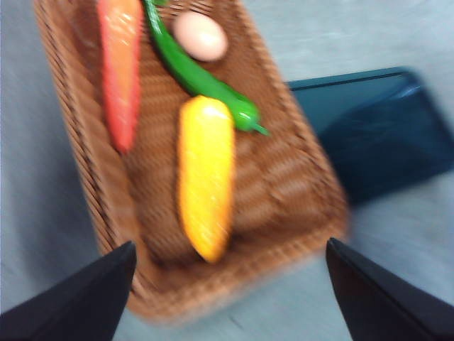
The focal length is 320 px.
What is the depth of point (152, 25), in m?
0.320
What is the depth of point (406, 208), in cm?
37.1
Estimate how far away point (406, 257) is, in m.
0.345
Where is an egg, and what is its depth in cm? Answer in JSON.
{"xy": [200, 36], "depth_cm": 33.3}
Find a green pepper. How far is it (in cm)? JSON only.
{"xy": [202, 79], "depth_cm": 32.3}
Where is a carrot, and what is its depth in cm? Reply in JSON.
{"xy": [119, 67], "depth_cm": 28.0}
